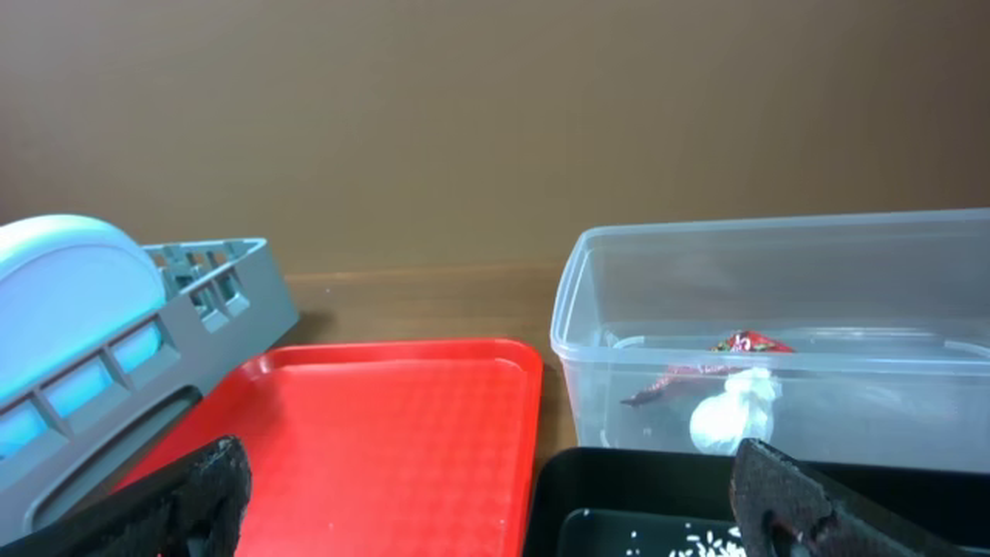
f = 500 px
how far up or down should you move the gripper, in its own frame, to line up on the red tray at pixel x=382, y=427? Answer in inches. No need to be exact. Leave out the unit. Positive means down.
+8

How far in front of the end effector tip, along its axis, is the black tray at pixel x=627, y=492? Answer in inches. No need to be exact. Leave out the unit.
6

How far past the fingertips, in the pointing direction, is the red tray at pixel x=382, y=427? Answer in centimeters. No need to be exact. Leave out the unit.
24

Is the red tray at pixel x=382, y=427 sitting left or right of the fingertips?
left

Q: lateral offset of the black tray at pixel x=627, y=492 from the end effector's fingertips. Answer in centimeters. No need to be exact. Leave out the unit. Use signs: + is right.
+8

